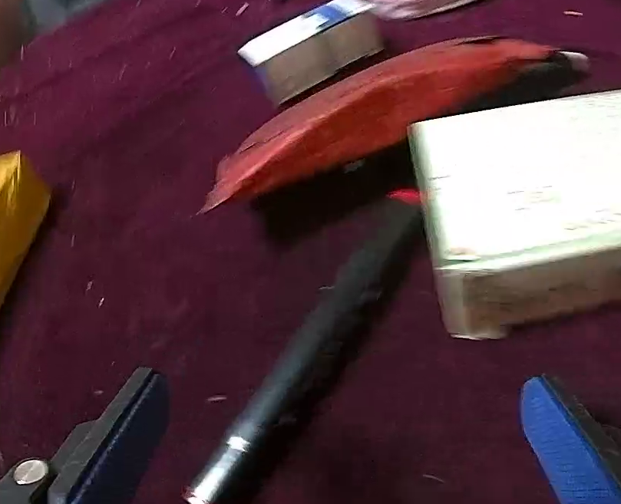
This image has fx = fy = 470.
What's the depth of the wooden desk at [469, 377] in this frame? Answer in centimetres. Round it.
can't see any wooden desk
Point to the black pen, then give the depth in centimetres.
[310, 357], 16 cm
